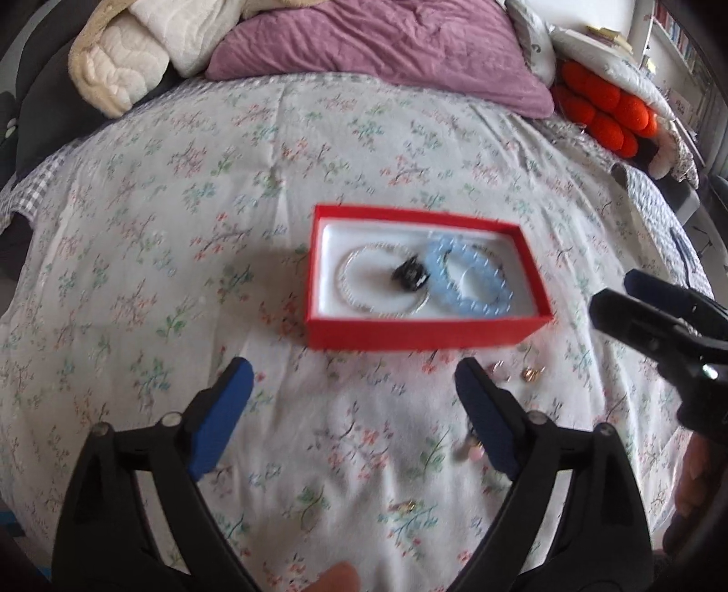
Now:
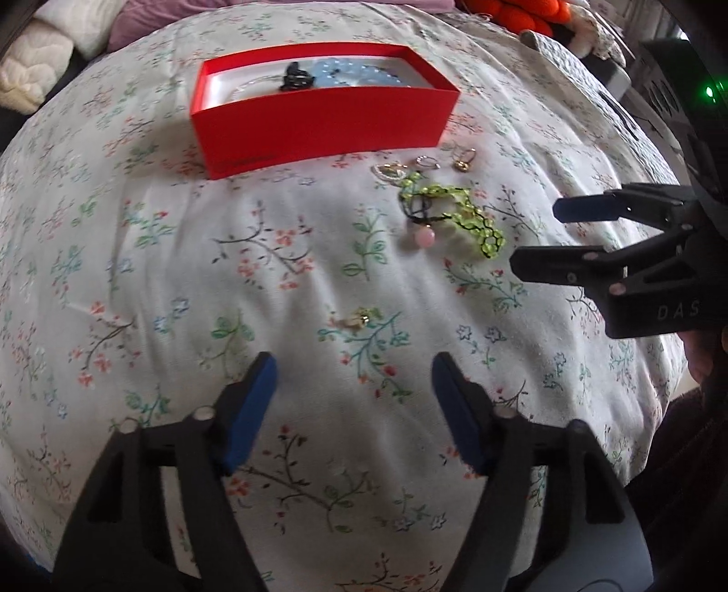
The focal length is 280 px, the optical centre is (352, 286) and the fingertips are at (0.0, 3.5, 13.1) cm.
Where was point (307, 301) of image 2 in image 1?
[375, 491]
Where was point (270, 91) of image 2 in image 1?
[382, 274]
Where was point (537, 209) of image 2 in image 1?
[574, 418]
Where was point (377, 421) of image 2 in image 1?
[398, 569]
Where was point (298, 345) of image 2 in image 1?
[361, 519]
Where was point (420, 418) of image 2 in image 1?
[425, 570]
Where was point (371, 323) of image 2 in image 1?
[415, 509]
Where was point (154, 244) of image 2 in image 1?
[252, 411]
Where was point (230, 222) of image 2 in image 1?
[327, 416]
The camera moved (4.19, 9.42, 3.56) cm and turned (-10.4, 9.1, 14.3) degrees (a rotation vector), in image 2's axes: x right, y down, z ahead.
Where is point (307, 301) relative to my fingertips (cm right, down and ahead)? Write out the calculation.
Match in image 1: (375, 491)
Lens distortion: too large to triangulate
Estimated depth ≈ 13.8 cm
Right of the camera = (x − centre x) × depth ÷ focal length = (307 − 352) × 13.8 ÷ 280 = -2.2 cm
Down from the camera = (y − centre y) × depth ÷ focal length = (301 − 286) × 13.8 ÷ 280 = 0.7 cm
From the fingertips = (right, down, depth) − fingertips = (-2.2, 0.7, 13.8) − (0.0, 3.5, 13.1) = (-2.2, -2.8, 0.7) cm
Would closing now pinch that exact spot? no
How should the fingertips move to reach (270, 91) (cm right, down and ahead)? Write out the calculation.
Match in image 1: (382, 274)
Lens distortion: too large to triangulate
Estimated depth ≈ 15.9 cm
Right of the camera ≈ -5.8 cm
Down from the camera ≈ -14.0 cm
From the fingertips = (right, down, depth) − fingertips = (-5.8, -14.0, 15.9) − (0.0, 3.5, 13.1) = (-5.8, -17.5, 2.8) cm
Would closing now pinch that exact spot? no
